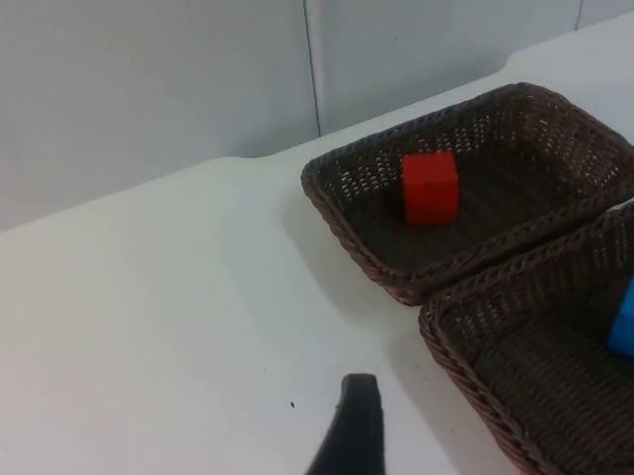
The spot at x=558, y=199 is 1.7 cm above the tabletop.
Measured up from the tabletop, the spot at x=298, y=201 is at 0.0 cm.
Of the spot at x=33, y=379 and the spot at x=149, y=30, the spot at x=149, y=30 is higher.
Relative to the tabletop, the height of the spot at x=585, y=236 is 6.2 cm.
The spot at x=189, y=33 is 15.7 cm above the tabletop.
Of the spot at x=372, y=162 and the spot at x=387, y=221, the spot at x=372, y=162 is higher.
